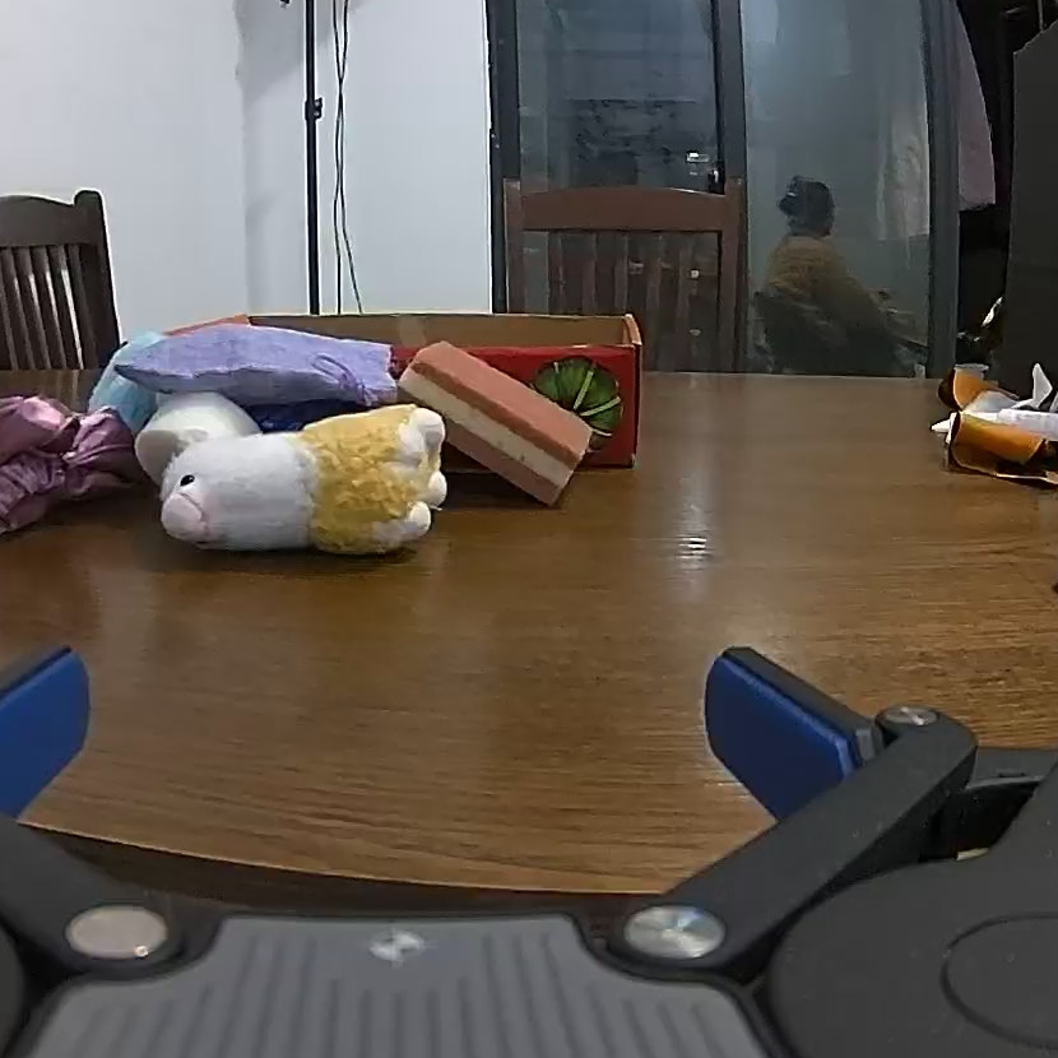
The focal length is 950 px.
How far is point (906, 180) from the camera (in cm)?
209.6
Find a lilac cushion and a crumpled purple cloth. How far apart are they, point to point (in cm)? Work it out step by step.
Lilac cushion: at (259, 363), depth ≈ 45.2 cm
Crumpled purple cloth: at (49, 459), depth ≈ 43.5 cm
Difference in the image plane ≈ 11.1 cm
Depth difference = 45.2 - 43.5 = 1.7 cm
Distance = √(difference in the image plane² + depth difference²) = √(11.1² + 1.7²) = 11.2 cm
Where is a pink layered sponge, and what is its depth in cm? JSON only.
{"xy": [497, 421], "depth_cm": 46.8}
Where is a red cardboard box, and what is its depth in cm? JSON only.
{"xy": [590, 380], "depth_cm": 53.2}
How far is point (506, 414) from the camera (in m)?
0.467
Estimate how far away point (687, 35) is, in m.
2.139
